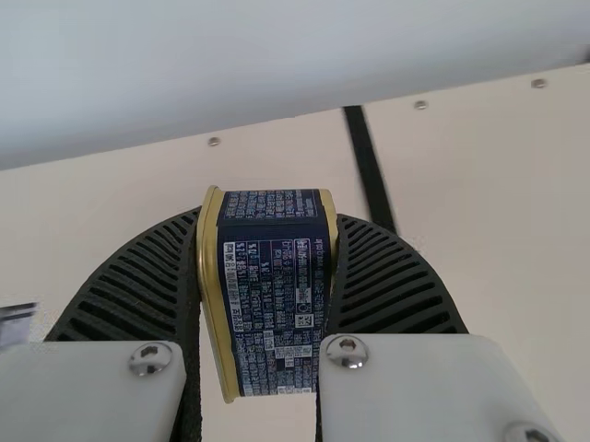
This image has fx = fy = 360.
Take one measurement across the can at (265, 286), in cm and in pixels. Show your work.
True size ~ 7.5 cm
Endpoints: (262, 394), (268, 190)
Apparent size = sqrt((268 - 262)**2 + (394 - 190)**2) = 204 px
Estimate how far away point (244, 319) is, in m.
0.12
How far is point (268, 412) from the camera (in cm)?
28.9
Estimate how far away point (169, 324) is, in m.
0.08
